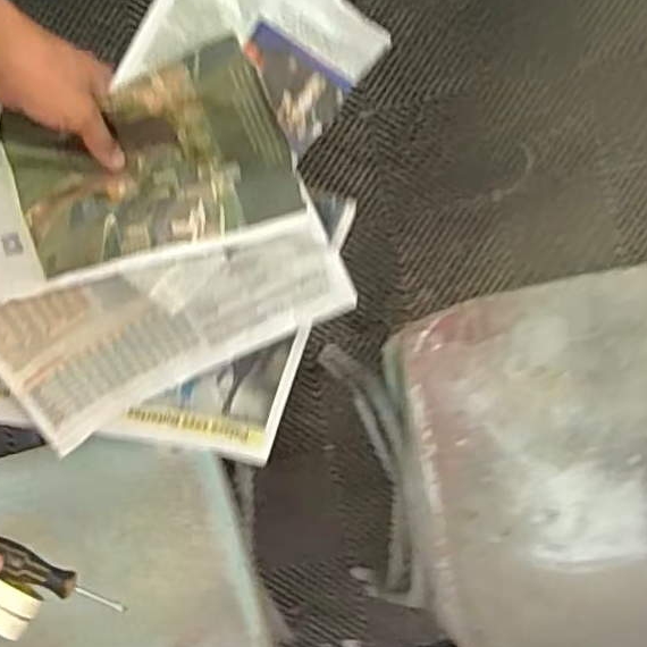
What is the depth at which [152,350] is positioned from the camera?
66.6cm

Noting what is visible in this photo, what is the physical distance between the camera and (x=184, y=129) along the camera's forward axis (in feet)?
1.84

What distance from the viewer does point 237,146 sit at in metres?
0.58

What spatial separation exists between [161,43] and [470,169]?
982mm

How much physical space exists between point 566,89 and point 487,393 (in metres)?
0.81

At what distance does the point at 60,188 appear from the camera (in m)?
0.58

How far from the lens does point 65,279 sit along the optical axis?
1.903ft

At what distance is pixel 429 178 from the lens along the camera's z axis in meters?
1.44

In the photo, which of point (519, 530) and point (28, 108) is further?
point (519, 530)

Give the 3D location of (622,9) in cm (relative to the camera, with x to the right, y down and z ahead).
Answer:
(54.6, -57.8, 146.8)

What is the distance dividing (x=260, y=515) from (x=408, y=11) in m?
1.01

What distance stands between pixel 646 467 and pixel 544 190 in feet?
2.13

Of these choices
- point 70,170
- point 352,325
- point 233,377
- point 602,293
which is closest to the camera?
point 70,170

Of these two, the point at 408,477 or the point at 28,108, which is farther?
the point at 408,477

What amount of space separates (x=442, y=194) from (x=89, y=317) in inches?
36.98

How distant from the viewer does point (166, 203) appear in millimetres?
595

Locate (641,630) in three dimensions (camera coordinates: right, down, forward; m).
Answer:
(0.362, 0.355, 0.860)

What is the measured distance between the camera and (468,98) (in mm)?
1455

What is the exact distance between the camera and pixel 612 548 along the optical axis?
0.93m

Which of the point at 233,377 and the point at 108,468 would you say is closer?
the point at 233,377

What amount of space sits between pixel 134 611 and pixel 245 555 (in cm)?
19.3

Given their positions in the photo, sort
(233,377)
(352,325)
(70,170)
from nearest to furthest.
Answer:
(70,170), (233,377), (352,325)

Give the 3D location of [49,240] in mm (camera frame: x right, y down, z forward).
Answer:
(-224, -68, 577)
